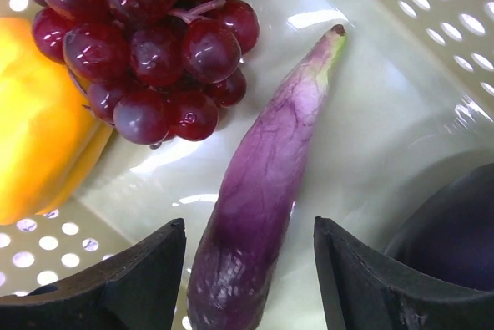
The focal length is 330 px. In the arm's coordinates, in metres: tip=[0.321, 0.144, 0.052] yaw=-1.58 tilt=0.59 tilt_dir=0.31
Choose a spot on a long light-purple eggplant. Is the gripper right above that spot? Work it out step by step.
Long light-purple eggplant: at (236, 257)
Where the gripper would land: (251, 227)
Error right in the image ≈ -0.003 m
Error up in the image ≈ -0.007 m
Image right, in the arm's axes = (cos(yaw), sin(yaw)) = (cos(-1.58), sin(-1.58)) = (-0.009, -1.000)
Image up, in the arm's axes = (-sin(yaw), cos(yaw)) = (1.000, -0.009)
Move = error right × image right + error up × image up = -0.003 × (-0.009, -1.000) + (-0.007) × (1.000, -0.009) = (-0.007, 0.003) m
Goal = tip + move = (0.321, 0.144) + (-0.007, 0.003) = (0.314, 0.147) m
Length of the move = √((-0.007)² + 0.003²) = 0.008 m
Lined up (within 0.02 m)? 0.008 < 0.02, so yes
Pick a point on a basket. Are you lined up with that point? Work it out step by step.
Basket: at (426, 106)
Where the gripper would land: (251, 227)
Error right in the image ≈ 0.076 m
Error up in the image ≈ 0.051 m
Image right, in the arm's axes = (cos(yaw), sin(yaw)) = (cos(-1.58), sin(-1.58)) = (-0.009, -1.000)
Image up, in the arm's axes = (-sin(yaw), cos(yaw)) = (1.000, -0.009)
Move = error right × image right + error up × image up = 0.076 × (-0.009, -1.000) + 0.051 × (1.000, -0.009) = (0.050, -0.076) m
Goal = tip + move = (0.321, 0.144) + (0.050, -0.076) = (0.371, 0.068) m
Length of the move = √(0.050² + (-0.076)²) = 0.091 m
Lined up (within 0.02 m)? 0.091 ≥ 0.02, so no
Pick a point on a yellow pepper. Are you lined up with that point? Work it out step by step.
Yellow pepper: at (50, 142)
Where the gripper would land: (251, 227)
Error right in the image ≈ -0.075 m
Error up in the image ≈ 0.043 m
Image right, in the arm's axes = (cos(yaw), sin(yaw)) = (cos(-1.58), sin(-1.58)) = (-0.009, -1.000)
Image up, in the arm's axes = (-sin(yaw), cos(yaw)) = (1.000, -0.009)
Move = error right × image right + error up × image up = -0.075 × (-0.009, -1.000) + 0.043 × (1.000, -0.009) = (0.044, 0.075) m
Goal = tip + move = (0.321, 0.144) + (0.044, 0.075) = (0.365, 0.219) m
Length of the move = √(0.044² + 0.075²) = 0.087 m
Lined up (within 0.02 m)? 0.087 ≥ 0.02, so no
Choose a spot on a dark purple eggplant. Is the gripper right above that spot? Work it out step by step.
Dark purple eggplant: at (466, 238)
Where the gripper would land: (251, 227)
Error right in the image ≈ 0.081 m
Error up in the image ≈ 0.011 m, ignoring height (the point only appears below the landing spot because of the viewpoint)
Image right, in the arm's axes = (cos(yaw), sin(yaw)) = (cos(-1.58), sin(-1.58)) = (-0.009, -1.000)
Image up, in the arm's axes = (-sin(yaw), cos(yaw)) = (1.000, -0.009)
Move = error right × image right + error up × image up = 0.081 × (-0.009, -1.000) + 0.011 × (1.000, -0.009) = (0.010, -0.081) m
Goal = tip + move = (0.321, 0.144) + (0.010, -0.081) = (0.331, 0.063) m
Length of the move = √(0.010² + (-0.081)²) = 0.082 m
Lined up (within 0.02 m)? 0.082 ≥ 0.02, so no
